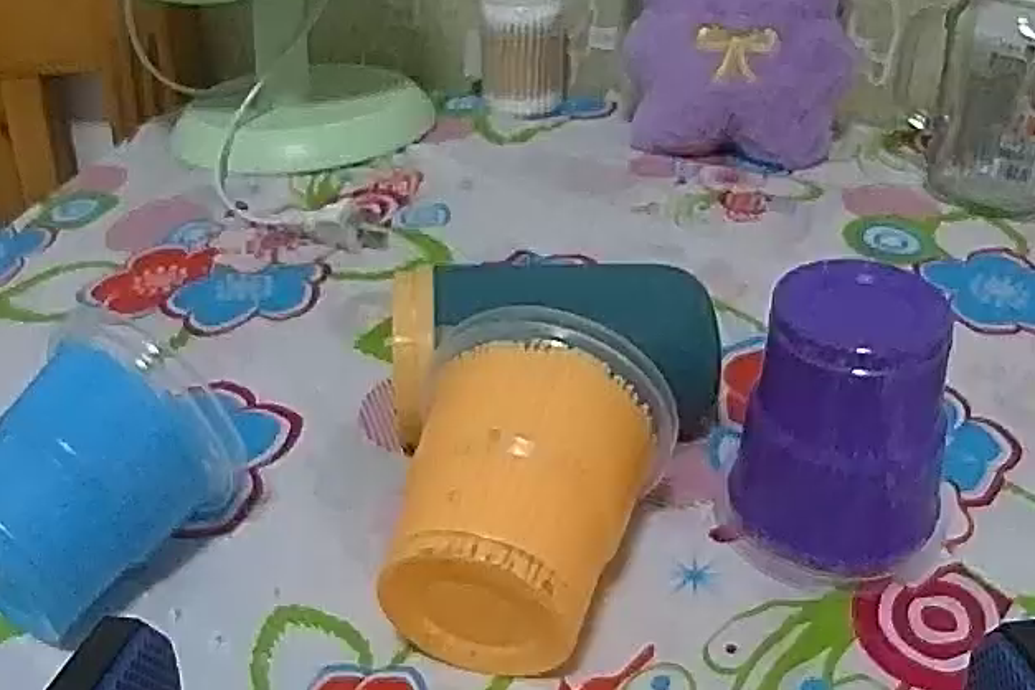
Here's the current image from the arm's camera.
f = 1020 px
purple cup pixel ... column 844, row 425
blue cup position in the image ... column 85, row 499
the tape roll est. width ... Tape roll not found
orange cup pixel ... column 530, row 507
